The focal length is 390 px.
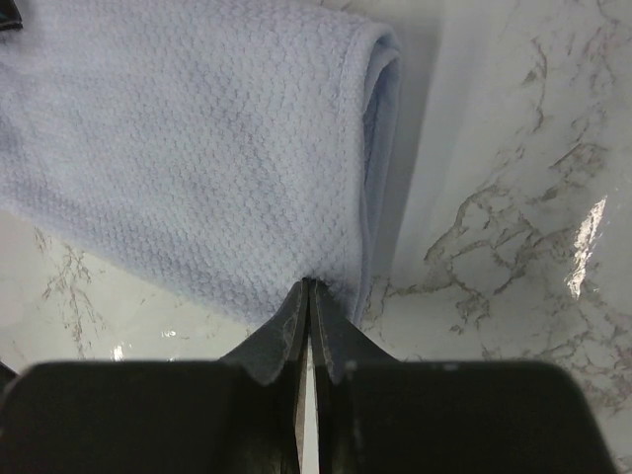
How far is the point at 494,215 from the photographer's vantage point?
119 mm

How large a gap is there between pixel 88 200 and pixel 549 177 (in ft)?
0.664

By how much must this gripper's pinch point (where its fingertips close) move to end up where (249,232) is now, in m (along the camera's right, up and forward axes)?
(-0.023, 0.023, 0.003)

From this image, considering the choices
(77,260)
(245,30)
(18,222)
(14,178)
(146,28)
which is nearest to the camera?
(245,30)

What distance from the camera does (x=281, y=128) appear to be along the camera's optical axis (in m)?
0.134

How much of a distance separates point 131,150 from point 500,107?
15.0 cm

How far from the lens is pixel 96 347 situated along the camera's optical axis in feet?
0.839

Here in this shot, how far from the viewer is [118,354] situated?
243 millimetres

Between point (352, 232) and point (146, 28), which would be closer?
point (352, 232)

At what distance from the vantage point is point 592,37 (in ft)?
0.323

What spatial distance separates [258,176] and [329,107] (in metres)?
0.040

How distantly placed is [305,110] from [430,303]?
0.078 meters

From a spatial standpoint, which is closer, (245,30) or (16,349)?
(245,30)

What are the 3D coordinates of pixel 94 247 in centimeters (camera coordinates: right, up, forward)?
(-11.3, -0.5, 19.7)

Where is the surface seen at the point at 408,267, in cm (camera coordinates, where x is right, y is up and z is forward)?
(3.3, -1.0, 13.6)

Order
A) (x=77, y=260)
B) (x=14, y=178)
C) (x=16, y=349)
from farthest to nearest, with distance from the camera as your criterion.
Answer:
(x=16, y=349), (x=77, y=260), (x=14, y=178)

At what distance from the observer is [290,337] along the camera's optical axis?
9.2 centimetres

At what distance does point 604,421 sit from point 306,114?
0.132 m

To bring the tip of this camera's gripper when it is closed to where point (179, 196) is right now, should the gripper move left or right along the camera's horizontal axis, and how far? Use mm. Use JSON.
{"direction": "left", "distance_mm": 56}

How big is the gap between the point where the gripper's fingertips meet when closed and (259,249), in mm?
25

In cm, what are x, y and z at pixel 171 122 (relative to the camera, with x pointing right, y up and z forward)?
(-5.9, 4.7, 15.8)

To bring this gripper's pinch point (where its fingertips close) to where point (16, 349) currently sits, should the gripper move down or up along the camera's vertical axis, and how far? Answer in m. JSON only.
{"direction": "down", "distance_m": 0.073}

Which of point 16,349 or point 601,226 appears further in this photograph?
point 16,349

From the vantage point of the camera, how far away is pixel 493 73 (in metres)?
0.111

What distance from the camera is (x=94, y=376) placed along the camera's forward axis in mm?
33

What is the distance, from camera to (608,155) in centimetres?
10.2

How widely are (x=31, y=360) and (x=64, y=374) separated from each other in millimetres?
360
